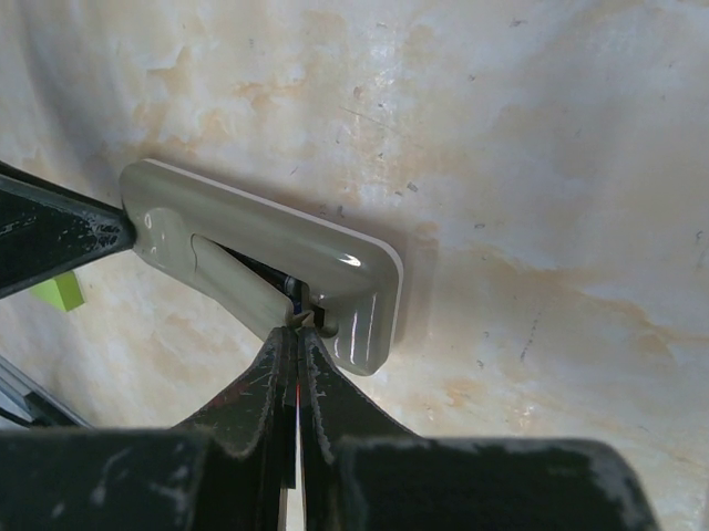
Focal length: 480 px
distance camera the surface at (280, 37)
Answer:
~0.146 metres
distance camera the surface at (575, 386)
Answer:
~0.143 metres
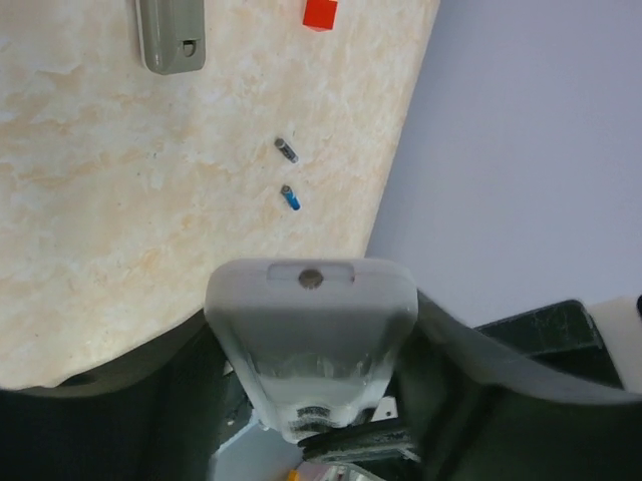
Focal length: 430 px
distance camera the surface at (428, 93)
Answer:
~0.834 metres
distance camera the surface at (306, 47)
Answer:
~0.450 metres
